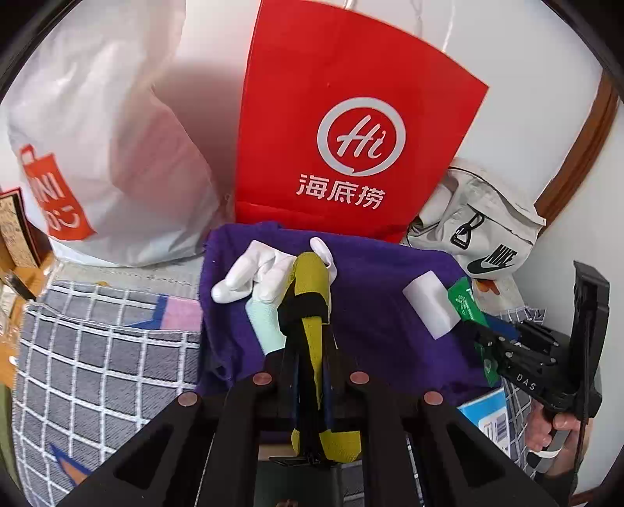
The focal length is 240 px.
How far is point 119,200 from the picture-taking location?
0.425ft

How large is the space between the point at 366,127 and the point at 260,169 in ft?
0.36

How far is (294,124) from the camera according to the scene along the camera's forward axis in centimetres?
18.3

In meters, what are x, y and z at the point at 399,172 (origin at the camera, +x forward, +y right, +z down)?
(0.225, 0.097, -0.105)

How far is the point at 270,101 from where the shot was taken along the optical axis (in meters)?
0.16

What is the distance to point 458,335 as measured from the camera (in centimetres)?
27.5

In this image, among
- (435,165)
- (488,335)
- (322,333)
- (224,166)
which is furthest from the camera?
(224,166)

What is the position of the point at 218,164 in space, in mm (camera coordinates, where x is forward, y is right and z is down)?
(268, -114, -136)

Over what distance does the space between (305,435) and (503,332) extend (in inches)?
9.20

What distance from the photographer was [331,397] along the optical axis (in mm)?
68

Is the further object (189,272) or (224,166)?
(224,166)

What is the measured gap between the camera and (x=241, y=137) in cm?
19.1

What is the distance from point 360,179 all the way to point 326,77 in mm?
114

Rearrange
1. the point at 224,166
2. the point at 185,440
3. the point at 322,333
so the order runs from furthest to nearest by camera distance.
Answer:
the point at 224,166
the point at 322,333
the point at 185,440

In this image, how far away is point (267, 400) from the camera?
0.229 feet

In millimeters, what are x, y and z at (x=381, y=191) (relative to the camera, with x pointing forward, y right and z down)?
(245, 81, -87)

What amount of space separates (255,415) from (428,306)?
263mm

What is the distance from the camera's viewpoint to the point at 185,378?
17.8cm

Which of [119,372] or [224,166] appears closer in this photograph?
[119,372]

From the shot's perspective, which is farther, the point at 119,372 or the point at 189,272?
the point at 189,272

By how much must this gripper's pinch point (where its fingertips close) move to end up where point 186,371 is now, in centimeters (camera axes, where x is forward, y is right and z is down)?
(5.1, -10.9, 5.6)

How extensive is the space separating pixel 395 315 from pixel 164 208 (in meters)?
0.28

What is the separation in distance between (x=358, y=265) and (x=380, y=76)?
0.22 metres

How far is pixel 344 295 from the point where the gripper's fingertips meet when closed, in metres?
0.15

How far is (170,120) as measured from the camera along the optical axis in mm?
145

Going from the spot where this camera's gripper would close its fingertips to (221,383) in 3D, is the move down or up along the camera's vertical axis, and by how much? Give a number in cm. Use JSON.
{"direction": "down", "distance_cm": 5.6}

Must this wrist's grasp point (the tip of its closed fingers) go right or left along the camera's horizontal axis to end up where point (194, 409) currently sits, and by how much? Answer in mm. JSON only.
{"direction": "left", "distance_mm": 34}
